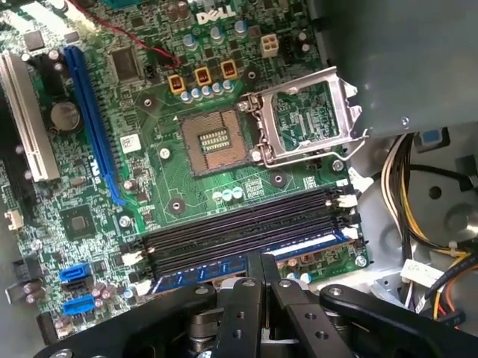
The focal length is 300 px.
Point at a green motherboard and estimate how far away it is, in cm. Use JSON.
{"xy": [149, 171], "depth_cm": 21.0}
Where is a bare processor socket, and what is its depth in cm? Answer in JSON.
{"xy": [213, 138], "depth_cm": 20.8}
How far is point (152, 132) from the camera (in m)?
0.208
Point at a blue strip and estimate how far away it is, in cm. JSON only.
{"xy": [213, 274], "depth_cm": 19.3}
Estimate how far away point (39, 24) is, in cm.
20.1
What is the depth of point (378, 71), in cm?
15.5
